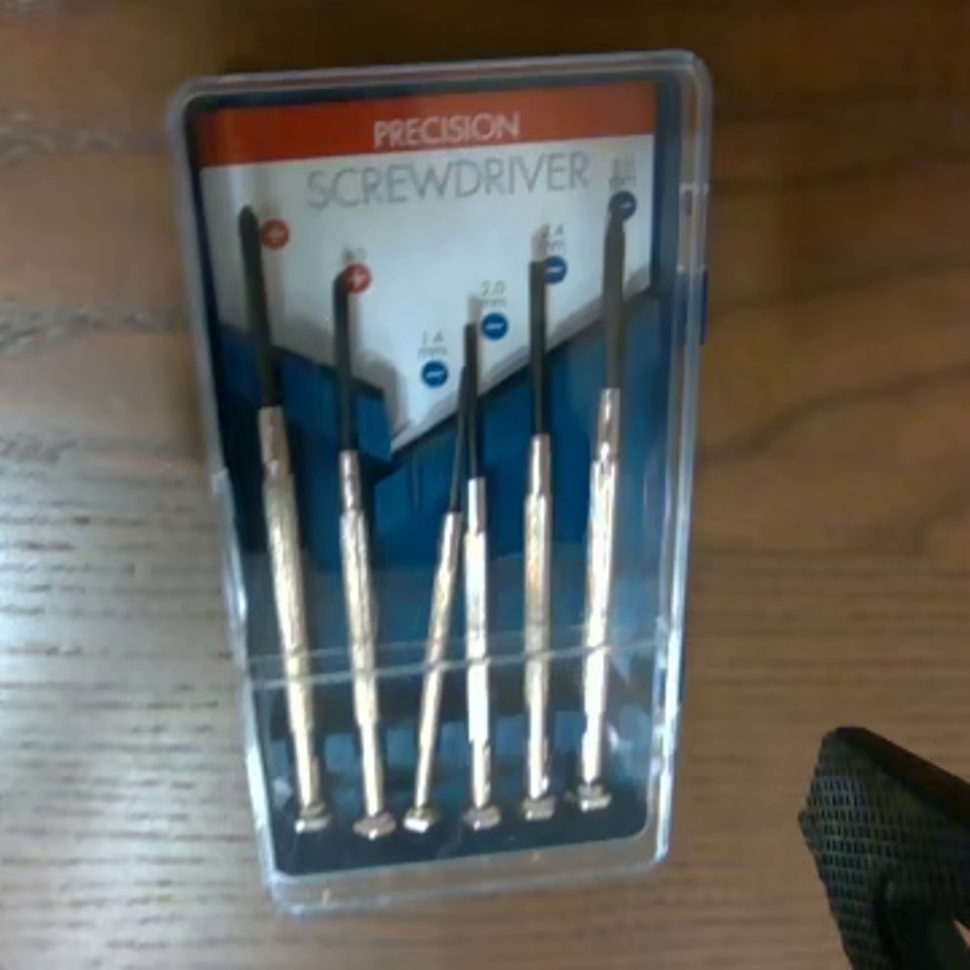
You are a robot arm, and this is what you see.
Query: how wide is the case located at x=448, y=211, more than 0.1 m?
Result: No
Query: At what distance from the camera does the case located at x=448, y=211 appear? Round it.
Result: ~12 cm
